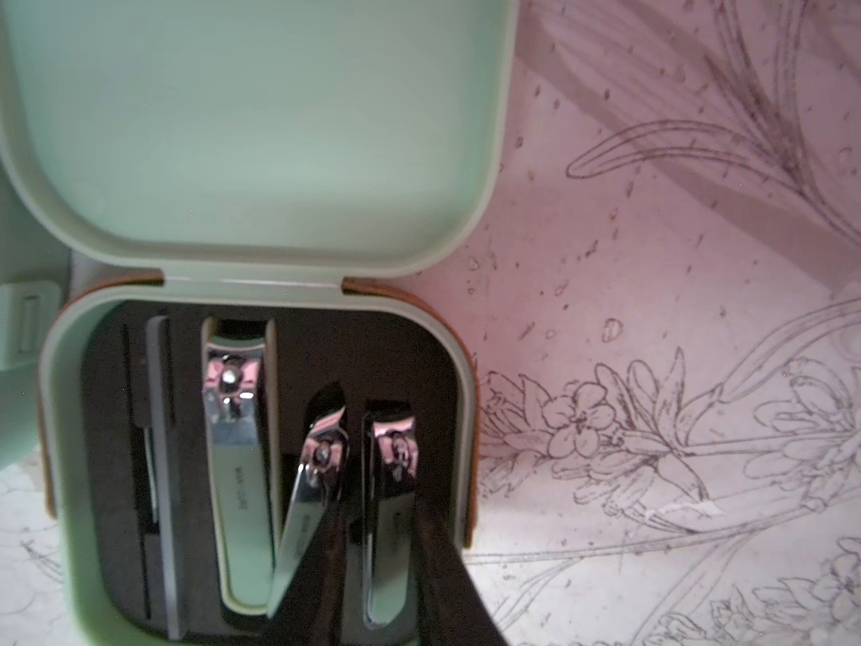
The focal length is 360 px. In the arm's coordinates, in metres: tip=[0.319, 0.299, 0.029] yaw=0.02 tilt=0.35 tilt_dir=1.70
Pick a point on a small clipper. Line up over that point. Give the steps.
Small clipper: pixel (390, 442)
Going straight down, the gripper lands at: (383, 519)
Offset right in the picture ≈ 0.001 m
Offset up in the picture ≈ 0.020 m
Picture right, in the arm's axes = (cos(yaw), sin(yaw)) = (cos(0.02), sin(0.02)) = (1.000, 0.020)
Picture up, in the arm's axes = (-sin(yaw), cos(yaw)) = (-0.020, 1.000)
Move = offset right · picture right + offset up · picture up = 0.001 · (1.000, 0.020) + 0.020 · (-0.020, 1.000) = (0.001, 0.020) m
Target = tip + move = (0.319, 0.299) + (0.001, 0.020) = (0.320, 0.319) m
Length of the move = √(0.001² + 0.020²) = 0.02002 m
Lined up before moving (within 0.02 m)? 0.02002 ≥ 0.02, so no
